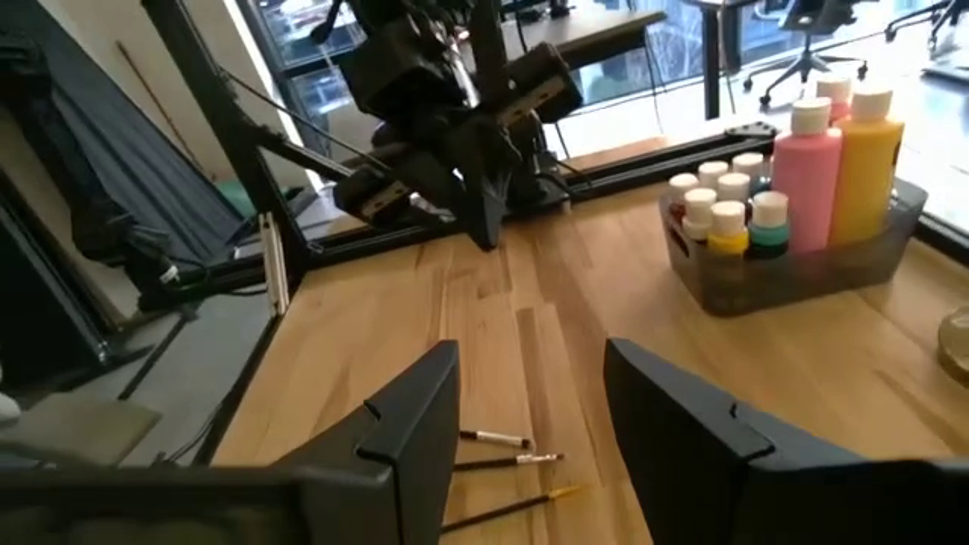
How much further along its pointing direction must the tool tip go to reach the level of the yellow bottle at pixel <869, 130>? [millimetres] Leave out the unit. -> 316
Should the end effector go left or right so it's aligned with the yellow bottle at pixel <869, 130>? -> right
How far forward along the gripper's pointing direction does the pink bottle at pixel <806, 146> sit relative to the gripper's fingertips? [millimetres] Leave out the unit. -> 320
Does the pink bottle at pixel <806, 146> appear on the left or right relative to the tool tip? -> right
